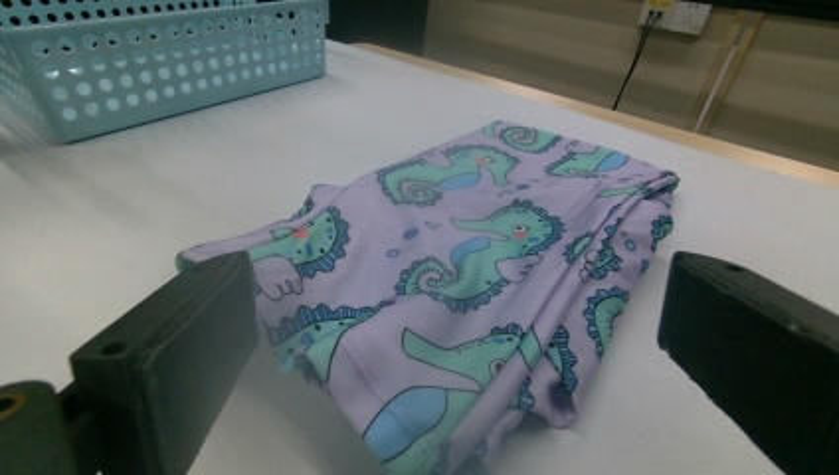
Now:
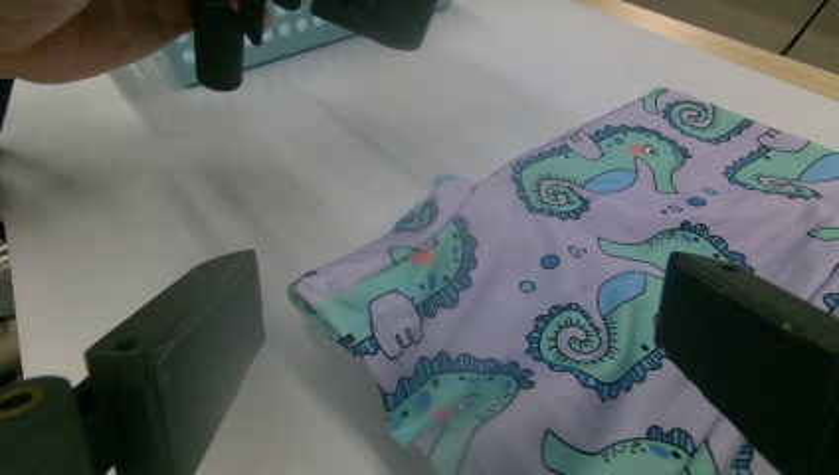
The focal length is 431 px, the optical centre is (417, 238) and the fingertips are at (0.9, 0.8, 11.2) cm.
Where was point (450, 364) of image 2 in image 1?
[330, 314]
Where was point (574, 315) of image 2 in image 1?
[431, 264]
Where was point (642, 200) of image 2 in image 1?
[484, 191]
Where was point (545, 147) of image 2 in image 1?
[404, 160]
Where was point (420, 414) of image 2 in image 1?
[303, 349]
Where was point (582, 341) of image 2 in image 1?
[437, 280]
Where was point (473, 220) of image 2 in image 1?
[345, 209]
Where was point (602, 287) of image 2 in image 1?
[455, 248]
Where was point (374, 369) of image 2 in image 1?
[258, 307]
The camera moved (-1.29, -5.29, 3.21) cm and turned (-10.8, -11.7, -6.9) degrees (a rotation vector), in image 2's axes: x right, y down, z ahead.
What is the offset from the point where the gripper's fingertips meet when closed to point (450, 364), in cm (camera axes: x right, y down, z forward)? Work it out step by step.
Match in image 1: (330, 314)
Lens distortion: small
Without the rotation = (330, 314) rotated by (10.8, 11.7, 6.9) degrees = (416, 226)
Parallax in y = 226 - 364 = -138 px
Pixels from centre = 226 - 238 = -12 px
Depth = (focal length * move down - pixels from centre * move ahead) / parallax = (431 * (-5.29) - (-12) * 3.21) / (-138) = (-2279.99 - (-38.52)) / (-138) = -2241.47 / (-138) = 16.2 cm
Right of the camera = (x - centre x) * depth / focal length = (450 - 417) * 16.2 / 431 = 1.2 cm
Down from the camera = (y - centre y) * depth / focal length = (364 - 238) * 16.2 / 431 = 4.7 cm
Offset = (right, down, depth) - fingertips = (1.2, 4.7, 16.2) - (0.9, 0.8, 11.2) = (0.3, 3.9, 5.0) cm
Between the fingers? no
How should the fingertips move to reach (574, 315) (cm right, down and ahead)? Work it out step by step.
Match in image 1: (431, 264)
Lens distortion: small
Without the rotation = (431, 264) rotated by (10.8, 11.7, 6.9) degrees = (523, 189)
Parallax in y = 189 - 315 = -126 px
Pixels from centre = 189 - 238 = -49 px
Depth = (focal length * move down - pixels from centre * move ahead) / parallax = (431 * (-5.29) - (-49) * 3.21) / (-126) = (-2279.99 - (-157.29)) / (-126) = -2122.7 / (-126) = 16.8 cm
Right of the camera = (x - centre x) * depth / focal length = (574 - 417) * 16.8 / 431 = 6.1 cm
Down from the camera = (y - centre y) * depth / focal length = (315 - 238) * 16.8 / 431 = 3.0 cm
Offset = (right, down, depth) - fingertips = (6.1, 3.0, 16.8) - (0.9, 0.8, 11.2) = (5.2, 2.2, 5.6) cm
Between the fingers? no
